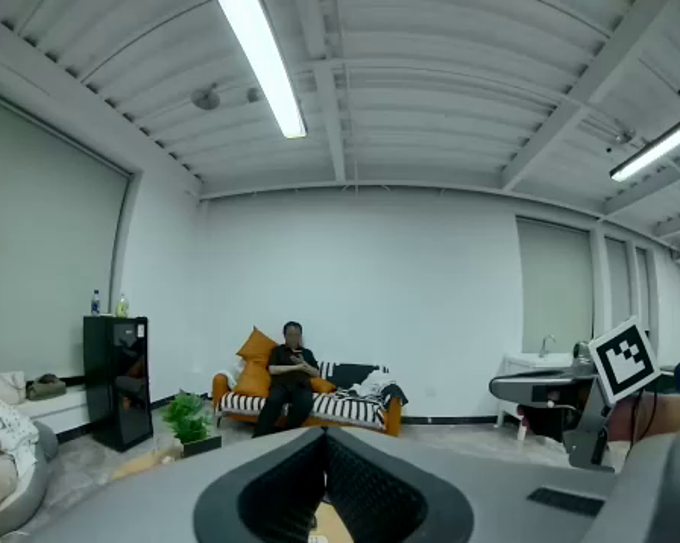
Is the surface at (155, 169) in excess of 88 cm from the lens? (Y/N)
Y
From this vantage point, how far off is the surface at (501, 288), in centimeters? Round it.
242 cm
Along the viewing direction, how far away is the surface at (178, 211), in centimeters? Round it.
253 cm
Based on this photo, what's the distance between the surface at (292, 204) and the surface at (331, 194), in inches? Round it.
20 in
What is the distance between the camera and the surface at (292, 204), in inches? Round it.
113 in
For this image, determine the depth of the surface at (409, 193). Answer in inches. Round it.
109 in
